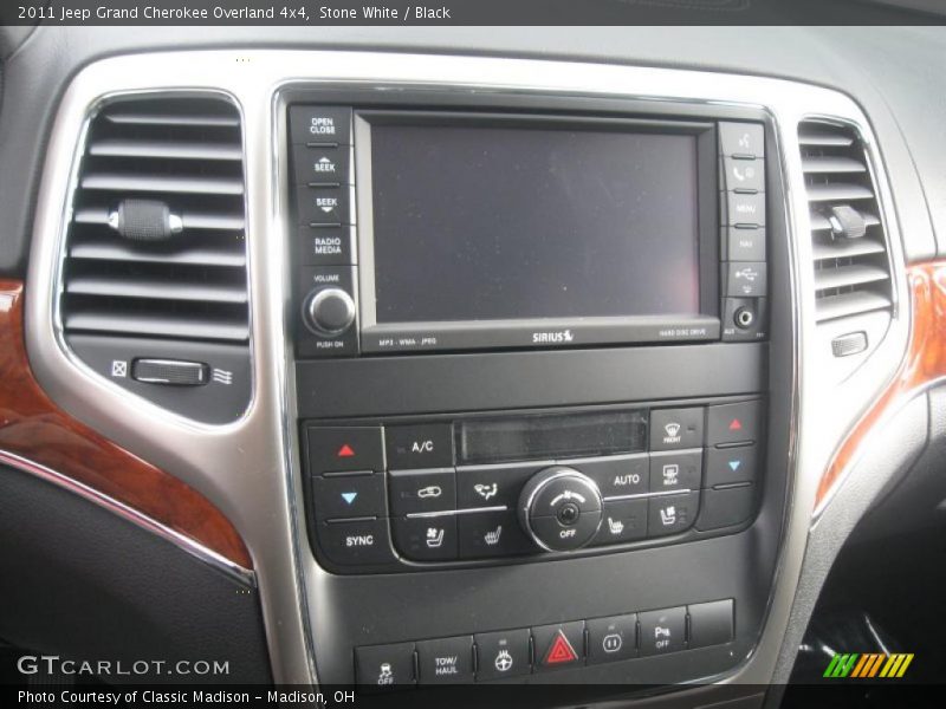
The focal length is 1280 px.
Set the gripper width for the air vent at (x=160, y=246): how wide is it, in centimetres? Just the number. -> 7.7
Along the viewing direction, how far away is the button row at (x=546, y=645), in centimetres? Just the number. -> 59.5
gripper aperture needed for the temperature dial at (x=561, y=508), in centimetres? Just the number. -> 3.8
How long would the button row at (x=546, y=645) be if I held it up to a ruler, in centimetres? Just the number. -> 17.5
If you measured straight from the temperature dial at (x=561, y=508) to the silver trim panel at (x=269, y=422) with a ruler, what would you get, in centimetres? Just the number. -> 13.5
With the gripper opened to 90 centimetres, will the silver trim panel at (x=269, y=422) fit between the fingers? Return a boolean. -> true
